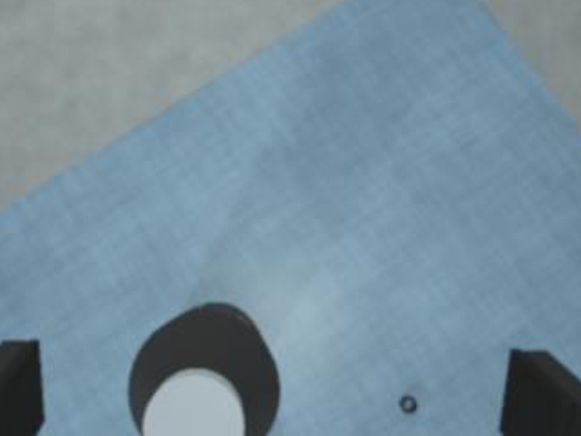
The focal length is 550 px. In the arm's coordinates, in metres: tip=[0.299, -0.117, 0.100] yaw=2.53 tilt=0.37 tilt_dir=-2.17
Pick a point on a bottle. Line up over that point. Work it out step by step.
Bottle: at (200, 400)
Where the gripper would land: (256, 344)
Error right in the image: about -0.019 m
Error up in the image: about -0.011 m
Image right, in the arm's axes = (cos(yaw), sin(yaw)) = (cos(2.53), sin(2.53)) = (-0.819, 0.574)
Image up, in the arm's axes = (-sin(yaw), cos(yaw)) = (-0.574, -0.819)
Move = error right * image right + error up * image up = -0.019 * (-0.819, 0.574) + (-0.011) * (-0.574, -0.819) = (0.022, -0.002) m
Goal = tip + move = (0.299, -0.117) + (0.022, -0.002) = (0.321, -0.119) m
Distance to move = sqrt(0.022^2 + (-0.002)^2) = 0.022 m
Lined up before the move (within 0.02 m)? 0.022 >= 0.02, so no
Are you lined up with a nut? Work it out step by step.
Nut: at (413, 407)
Where the gripper would land: (256, 344)
Error right in the image: about 0.105 m
Error up in the image: about -0.051 m
Image right, in the arm's axes = (cos(yaw), sin(yaw)) = (cos(2.53), sin(2.53)) = (-0.819, 0.574)
Image up, in the arm's axes = (-sin(yaw), cos(yaw)) = (-0.574, -0.819)
Move = error right * image right + error up * image up = 0.105 * (-0.819, 0.574) + (-0.051) * (-0.574, -0.819) = (-0.057, 0.102) m
Goal = tip + move = (0.299, -0.117) + (-0.057, 0.102) = (0.242, -0.015) m
Distance to move = sqrt((-0.057)^2 + 0.102^2) = 0.117 m
Lined up (within 0.02 m)? 0.117 >= 0.02, so no
